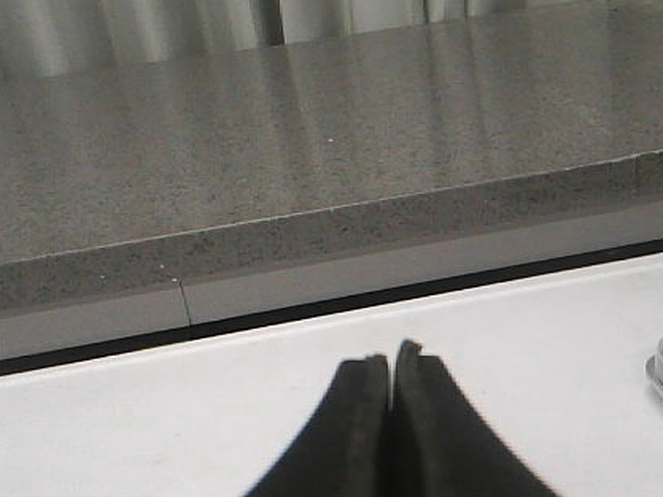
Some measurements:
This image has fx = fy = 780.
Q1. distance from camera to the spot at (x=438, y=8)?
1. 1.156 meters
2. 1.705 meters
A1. 1

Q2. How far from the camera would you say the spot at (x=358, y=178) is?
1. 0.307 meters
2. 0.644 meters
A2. 2

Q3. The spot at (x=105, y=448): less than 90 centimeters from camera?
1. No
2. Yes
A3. 2

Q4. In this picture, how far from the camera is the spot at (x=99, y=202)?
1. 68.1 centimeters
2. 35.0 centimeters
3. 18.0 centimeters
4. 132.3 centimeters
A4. 1

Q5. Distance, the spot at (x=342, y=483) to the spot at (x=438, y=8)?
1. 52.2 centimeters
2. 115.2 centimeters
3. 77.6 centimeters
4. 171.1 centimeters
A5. 2

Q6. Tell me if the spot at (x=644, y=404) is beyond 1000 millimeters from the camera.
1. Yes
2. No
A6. 2

